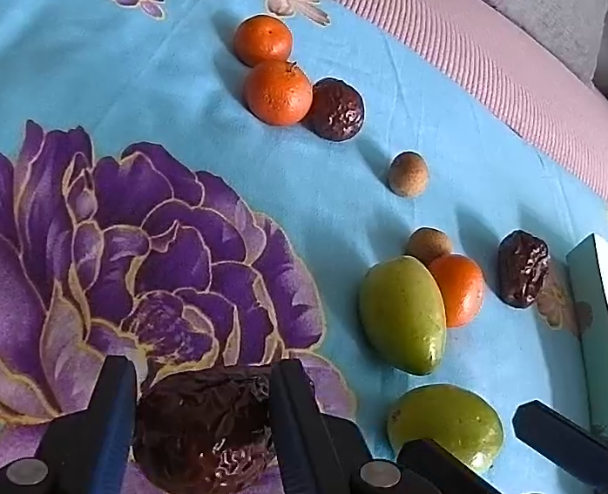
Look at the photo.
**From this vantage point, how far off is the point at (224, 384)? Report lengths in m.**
0.124 meters

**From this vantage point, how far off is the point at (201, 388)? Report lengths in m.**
0.122 meters

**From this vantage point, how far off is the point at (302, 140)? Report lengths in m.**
0.294 meters

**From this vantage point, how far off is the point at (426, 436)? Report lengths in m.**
0.188 meters

